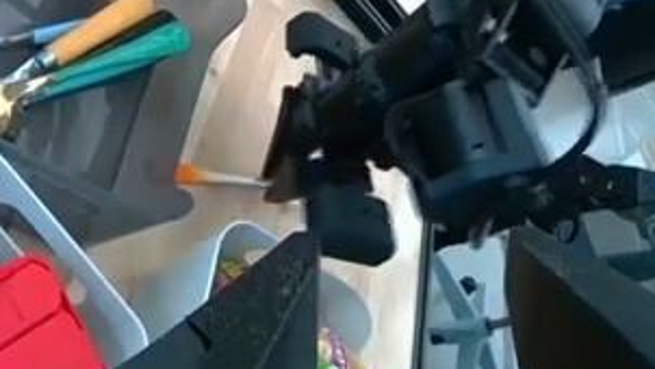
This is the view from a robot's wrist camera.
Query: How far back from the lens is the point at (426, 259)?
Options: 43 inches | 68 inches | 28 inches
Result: 28 inches
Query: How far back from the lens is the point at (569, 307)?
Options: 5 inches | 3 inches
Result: 3 inches
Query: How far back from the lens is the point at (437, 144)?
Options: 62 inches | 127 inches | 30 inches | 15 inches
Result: 15 inches
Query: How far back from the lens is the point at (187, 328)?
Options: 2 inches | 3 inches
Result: 3 inches
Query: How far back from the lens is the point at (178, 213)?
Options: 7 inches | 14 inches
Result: 14 inches
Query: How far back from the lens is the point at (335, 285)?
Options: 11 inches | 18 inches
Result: 18 inches
